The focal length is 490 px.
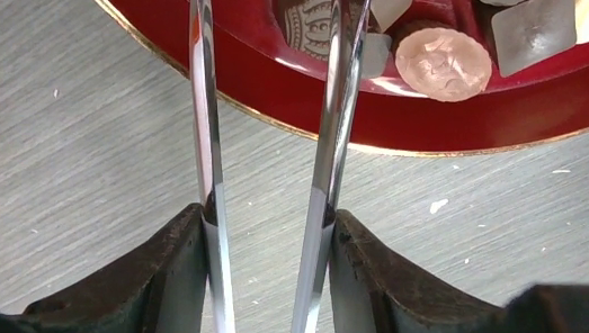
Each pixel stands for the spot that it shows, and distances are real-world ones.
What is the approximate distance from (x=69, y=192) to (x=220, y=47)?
98 millimetres

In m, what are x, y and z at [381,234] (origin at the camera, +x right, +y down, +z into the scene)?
(0.046, 0.036, 0.262)

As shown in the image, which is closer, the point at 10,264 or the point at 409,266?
the point at 409,266

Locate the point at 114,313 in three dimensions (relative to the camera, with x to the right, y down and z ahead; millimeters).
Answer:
(-24, 19, 63)

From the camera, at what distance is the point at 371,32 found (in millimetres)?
162

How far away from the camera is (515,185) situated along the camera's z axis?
0.835ft

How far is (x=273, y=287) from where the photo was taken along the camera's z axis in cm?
27.9

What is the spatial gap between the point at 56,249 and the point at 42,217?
0.89 inches

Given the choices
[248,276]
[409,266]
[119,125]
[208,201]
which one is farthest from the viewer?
[248,276]

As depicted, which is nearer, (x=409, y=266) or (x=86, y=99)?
(x=409, y=266)

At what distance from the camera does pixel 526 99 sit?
0.649ft

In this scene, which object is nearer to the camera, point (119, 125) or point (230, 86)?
point (230, 86)

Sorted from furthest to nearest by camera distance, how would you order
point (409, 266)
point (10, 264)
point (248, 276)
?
point (248, 276)
point (10, 264)
point (409, 266)

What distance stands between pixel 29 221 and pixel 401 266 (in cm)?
17.8

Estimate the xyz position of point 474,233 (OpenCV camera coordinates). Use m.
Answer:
(0.101, 0.037, 0.278)

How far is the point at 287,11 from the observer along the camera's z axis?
147 mm

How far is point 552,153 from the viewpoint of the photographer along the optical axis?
242 millimetres

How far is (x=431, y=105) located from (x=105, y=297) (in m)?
0.151

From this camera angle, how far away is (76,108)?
0.174m

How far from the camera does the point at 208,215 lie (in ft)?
0.438

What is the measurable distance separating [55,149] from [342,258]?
13.3cm

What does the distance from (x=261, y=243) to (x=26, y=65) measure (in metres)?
0.137

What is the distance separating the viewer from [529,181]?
0.254 metres
